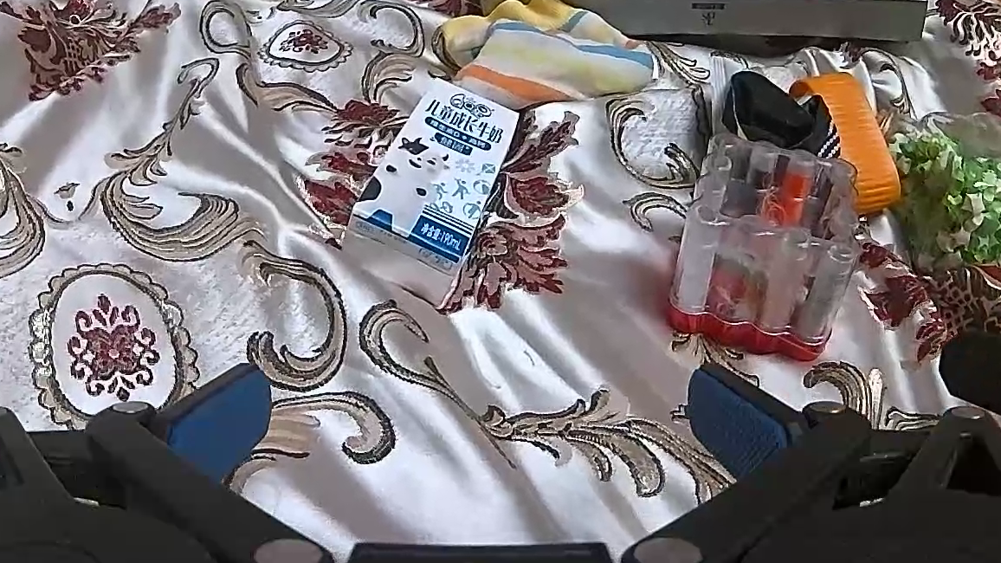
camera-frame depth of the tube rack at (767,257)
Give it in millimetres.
The depth is 245 mm.
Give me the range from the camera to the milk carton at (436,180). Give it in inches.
It's 11.7 in away.
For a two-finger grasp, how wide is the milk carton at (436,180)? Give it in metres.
I'd put it at 0.054 m.
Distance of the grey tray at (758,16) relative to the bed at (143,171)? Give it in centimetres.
My estimate is 41.3 cm.
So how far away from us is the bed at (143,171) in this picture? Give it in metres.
The camera is 0.290 m from the bed at (143,171).
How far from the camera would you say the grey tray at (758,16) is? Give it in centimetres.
42.9 cm, roughly.
